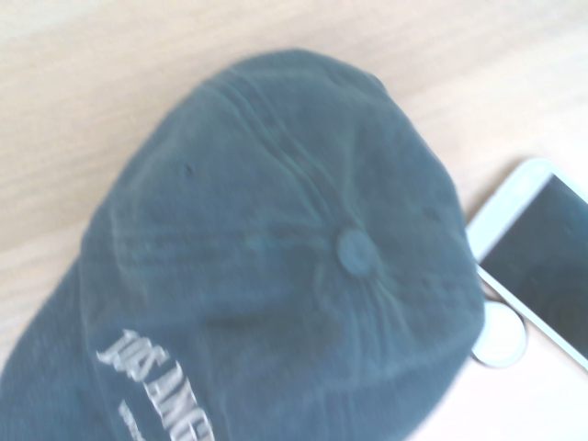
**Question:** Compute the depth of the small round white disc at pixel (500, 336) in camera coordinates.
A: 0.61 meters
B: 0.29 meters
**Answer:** B

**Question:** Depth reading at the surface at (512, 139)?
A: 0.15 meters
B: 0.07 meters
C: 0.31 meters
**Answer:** C

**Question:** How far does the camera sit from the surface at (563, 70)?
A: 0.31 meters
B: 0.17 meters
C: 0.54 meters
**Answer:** A

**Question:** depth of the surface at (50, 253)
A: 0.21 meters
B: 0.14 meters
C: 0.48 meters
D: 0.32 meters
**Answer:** D

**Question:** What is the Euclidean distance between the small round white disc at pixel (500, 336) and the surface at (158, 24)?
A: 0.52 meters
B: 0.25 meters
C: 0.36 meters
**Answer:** B

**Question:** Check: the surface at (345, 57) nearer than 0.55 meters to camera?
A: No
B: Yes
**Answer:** B

